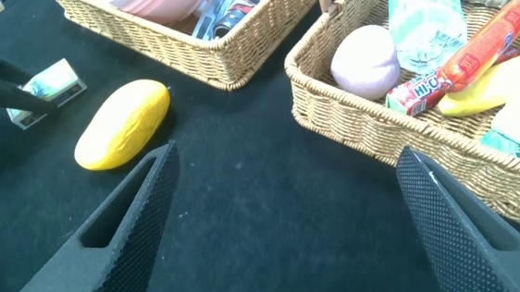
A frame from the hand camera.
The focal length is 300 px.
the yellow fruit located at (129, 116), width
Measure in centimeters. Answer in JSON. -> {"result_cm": 5.8}
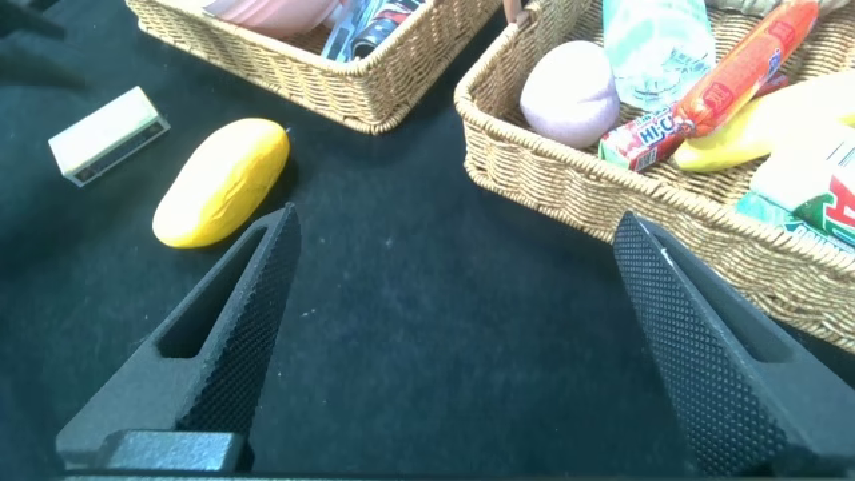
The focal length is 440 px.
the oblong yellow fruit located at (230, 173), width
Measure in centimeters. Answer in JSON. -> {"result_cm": 6.0}
